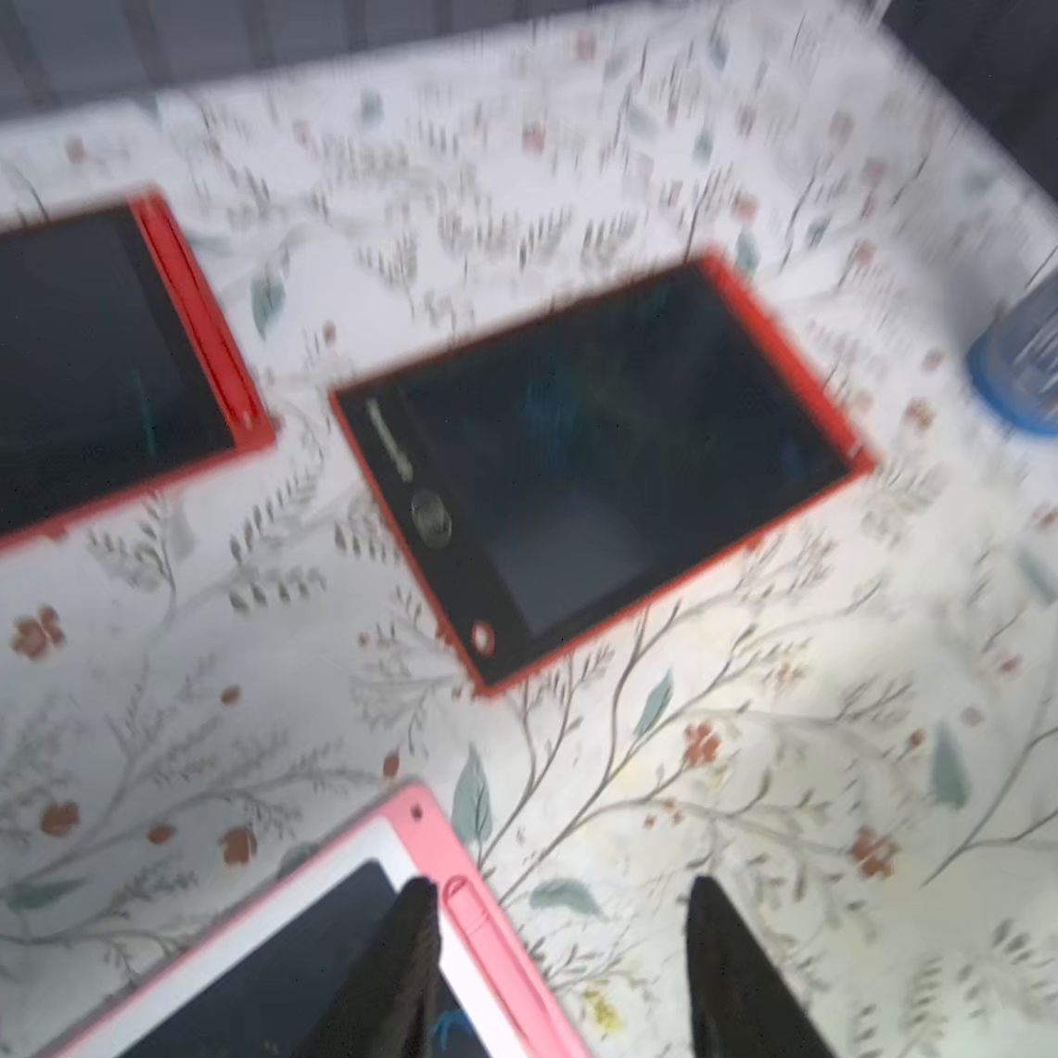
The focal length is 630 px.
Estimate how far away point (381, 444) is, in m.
0.265
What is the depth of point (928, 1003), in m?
0.223
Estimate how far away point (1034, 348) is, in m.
0.306
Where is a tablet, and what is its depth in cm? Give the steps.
Position in the image: (608, 442)
Opposite edges: (525, 321), (679, 580)
Apparent size = √((679 - 525)² + (580 - 321)²) = 301 px
Physical size ≈ 13.8 cm
Distance from the camera = focal length × physical size / apparent size = 630 × 13.8 / 301 = 28.9 cm
